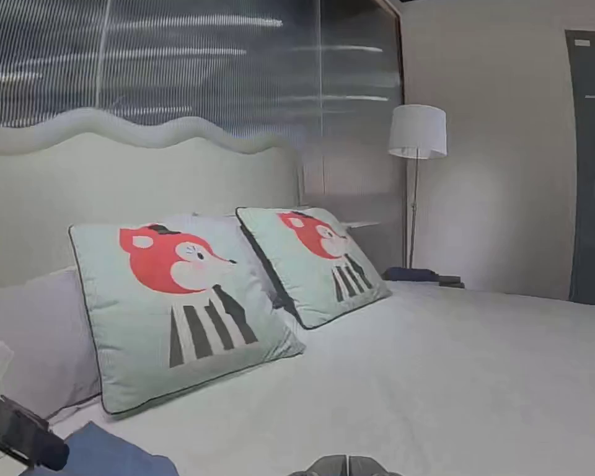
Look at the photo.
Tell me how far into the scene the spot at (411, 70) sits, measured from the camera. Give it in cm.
277.9 cm

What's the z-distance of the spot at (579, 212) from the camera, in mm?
2031 mm

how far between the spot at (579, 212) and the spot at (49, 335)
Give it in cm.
292.5 cm

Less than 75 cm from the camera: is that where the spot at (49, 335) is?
yes

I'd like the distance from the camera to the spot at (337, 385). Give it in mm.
546 mm

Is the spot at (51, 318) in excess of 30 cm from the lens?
yes

